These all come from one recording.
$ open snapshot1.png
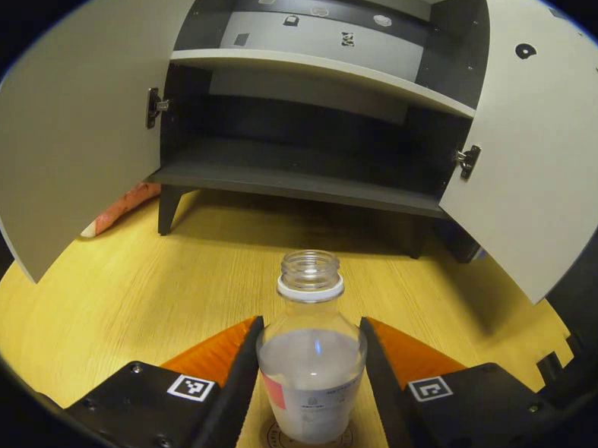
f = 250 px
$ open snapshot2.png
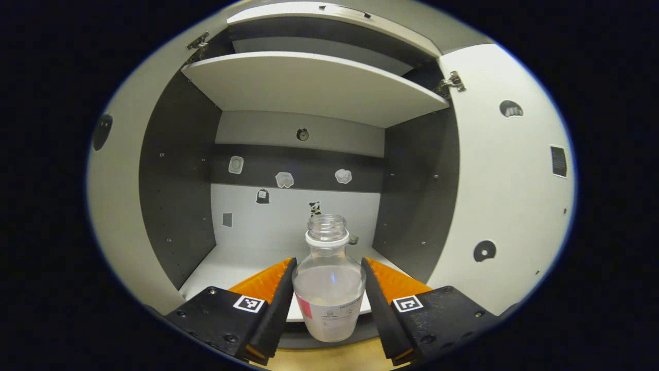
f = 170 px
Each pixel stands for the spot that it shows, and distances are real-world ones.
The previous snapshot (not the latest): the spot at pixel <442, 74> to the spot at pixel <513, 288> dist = 57.7 cm.
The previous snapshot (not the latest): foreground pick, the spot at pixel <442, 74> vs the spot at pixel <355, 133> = The spot at pixel <442, 74>.
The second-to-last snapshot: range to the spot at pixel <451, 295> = 35.9 cm.
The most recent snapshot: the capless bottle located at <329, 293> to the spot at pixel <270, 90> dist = 38.1 cm.
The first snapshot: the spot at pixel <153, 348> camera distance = 21.4 cm.
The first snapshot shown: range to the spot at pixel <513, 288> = 38.5 cm.
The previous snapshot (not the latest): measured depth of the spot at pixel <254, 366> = 10.6 cm.
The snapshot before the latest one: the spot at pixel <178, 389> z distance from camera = 6.0 cm.
